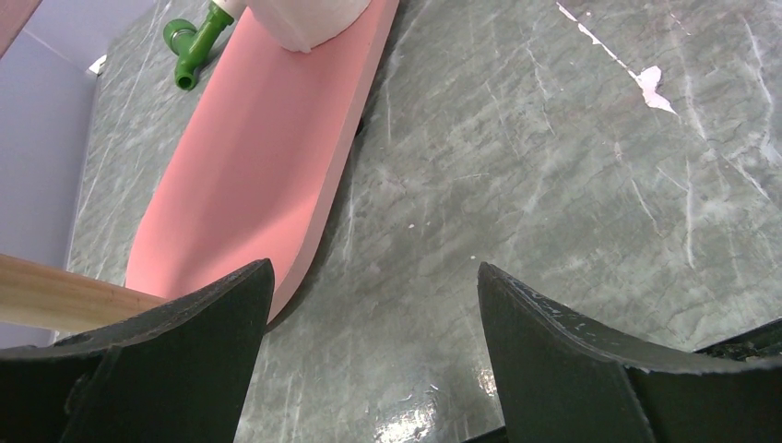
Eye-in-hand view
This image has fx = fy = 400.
Input: Seen from the camera, does reaching the wooden post near [53, 299] from its left put the hand between the plain white roll near [302, 22] and the wooden post near [53, 299]?
Output: No
Input: If the gripper must avoid moving toward the plain white roll near [302, 22], should it shift right or left in the camera image?
Output: Right
Input: From the wrist camera's view, which side of the wooden post near [53, 299] faces away from the gripper: left or right?
Output: Left
